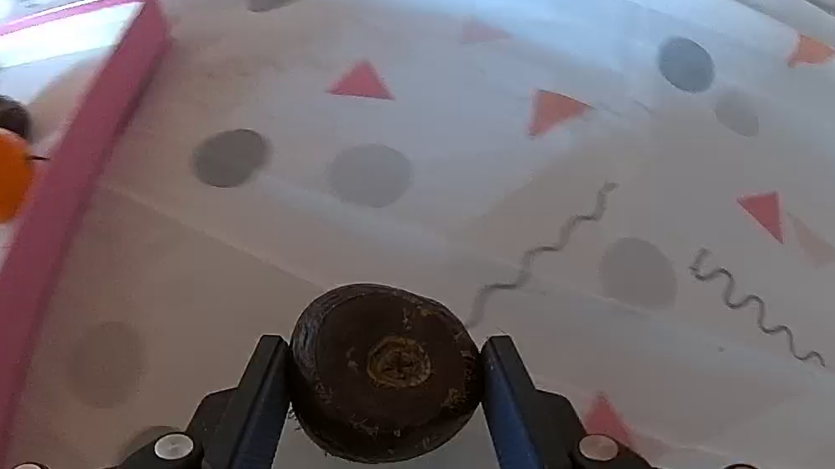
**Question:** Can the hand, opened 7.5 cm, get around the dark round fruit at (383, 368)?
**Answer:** Yes.

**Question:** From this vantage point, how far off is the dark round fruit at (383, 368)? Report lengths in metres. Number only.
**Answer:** 0.11

